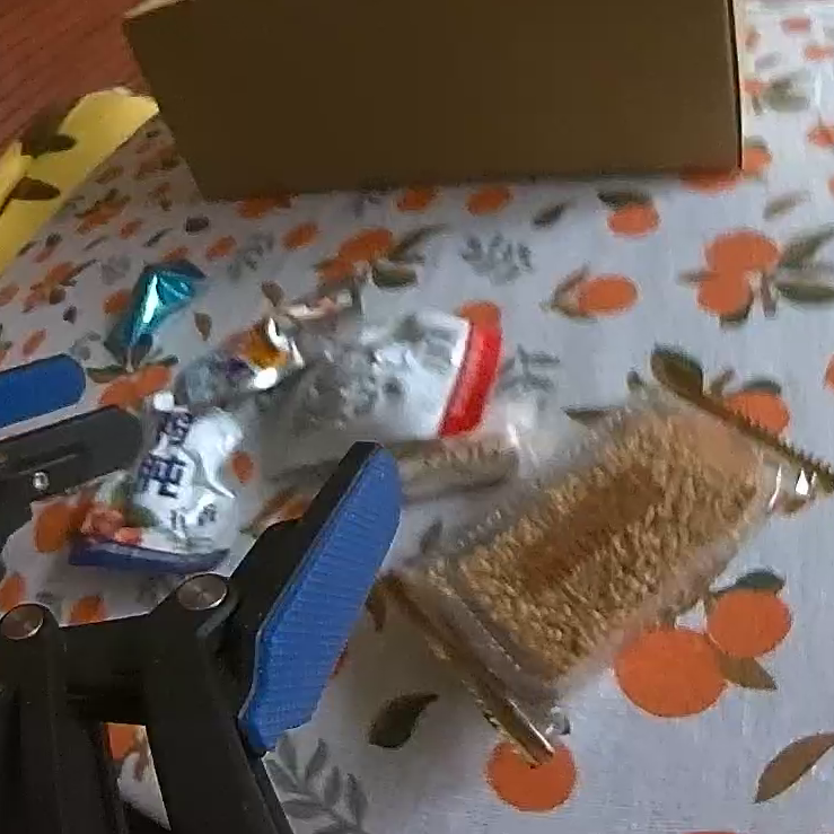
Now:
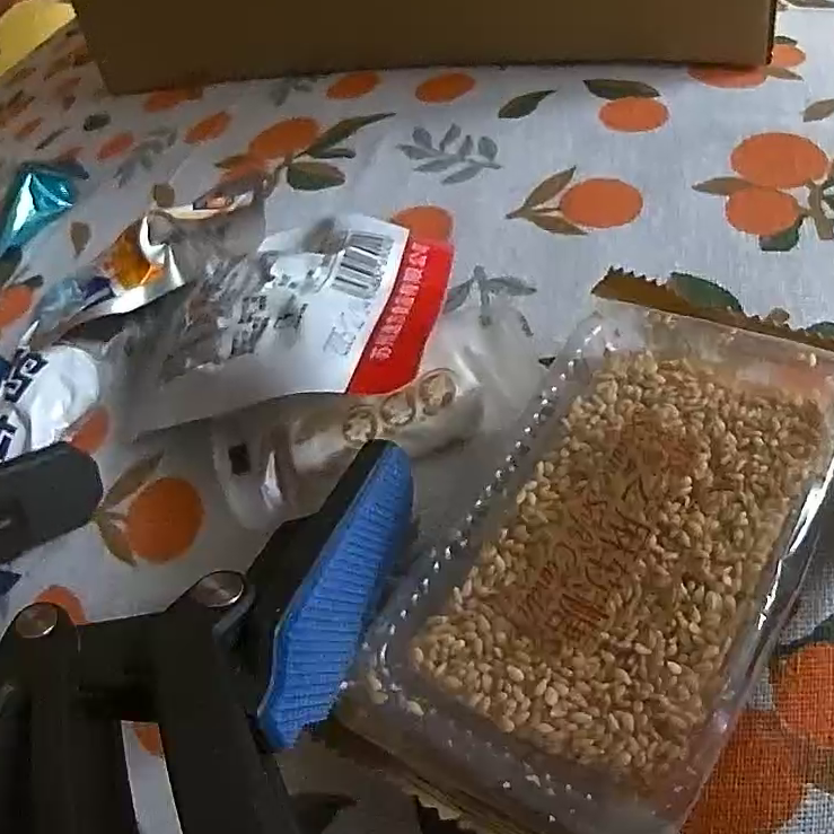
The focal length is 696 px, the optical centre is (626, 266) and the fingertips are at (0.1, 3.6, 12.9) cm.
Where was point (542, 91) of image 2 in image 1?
[564, 203]
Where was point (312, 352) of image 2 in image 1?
[411, 412]
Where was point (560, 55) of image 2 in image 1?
[576, 169]
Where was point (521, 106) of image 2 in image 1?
[548, 216]
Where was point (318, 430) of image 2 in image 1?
[407, 458]
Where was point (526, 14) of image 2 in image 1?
[547, 140]
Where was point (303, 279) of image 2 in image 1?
[399, 362]
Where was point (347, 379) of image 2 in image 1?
[435, 429]
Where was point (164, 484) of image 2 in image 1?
[300, 504]
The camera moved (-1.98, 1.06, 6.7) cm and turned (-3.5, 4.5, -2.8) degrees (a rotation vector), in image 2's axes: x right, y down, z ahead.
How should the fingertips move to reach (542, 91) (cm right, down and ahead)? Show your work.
Same point in image 1: (564, 203)
Lens distortion: small
Corrected for the turn = (564, 203) rotated by (3.5, -4.5, 2.8) degrees = (512, 155)
Disparity in y = 155 - 91 = 64 px
Pixels from centre = 155 - 266 = -111 px
Depth = (focal length * move down - pixels from centre * move ahead) / disparity = (696 * 1.06 - (-111) * 6.7) / 64 = (737.76 - (-743.7)) / 64 = 1481.46 / 64 = 23.1 cm
Right of the camera = (x - centre x) * depth / focal length = (542 - 626) * 23.1 / 696 = -2.8 cm
Down from the camera = (y - centre y) * depth / focal length = (91 - 266) * 23.1 / 696 = -5.8 cm
From the fingertips = (right, down, depth) - fingertips = (-2.8, -5.8, 23.1) - (0.1, 3.6, 12.9) = (-2.9, -9.4, 10.2) cm
Between the fingers? no
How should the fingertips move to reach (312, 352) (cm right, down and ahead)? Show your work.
Same point in image 1: (411, 412)
Lens distortion: too large to triangulate
Depth ≈ 11.5 cm
Right of the camera ≈ -5.6 cm
Down from the camera ≈ 1.6 cm
From the fingertips = (right, down, depth) - fingertips = (-5.6, 1.6, 11.5) - (0.1, 3.6, 12.9) = (-5.7, -2.0, -1.4) cm
Between the fingers? no
